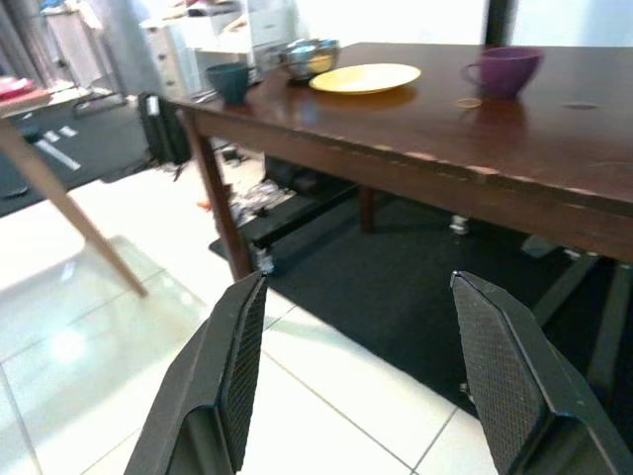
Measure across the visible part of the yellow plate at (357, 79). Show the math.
Real size ≈ 20.8 cm
Endpoints: (310, 83), (419, 74)
Size in the image = √((419 - 310)² + (83 - 74)²) = 109 px
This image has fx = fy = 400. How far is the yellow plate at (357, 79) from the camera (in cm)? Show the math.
Distance from the camera = focal length · real size / size in the image = 400 · 20.8 / 109 = 76.3 cm
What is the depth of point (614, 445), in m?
0.062
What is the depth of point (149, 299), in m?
1.279
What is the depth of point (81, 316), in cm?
123.6
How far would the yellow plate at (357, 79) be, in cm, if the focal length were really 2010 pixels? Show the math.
Distance from the camera = focal length · real size / size in the image = 2010 · 20.8 / 109 = 383.6 cm
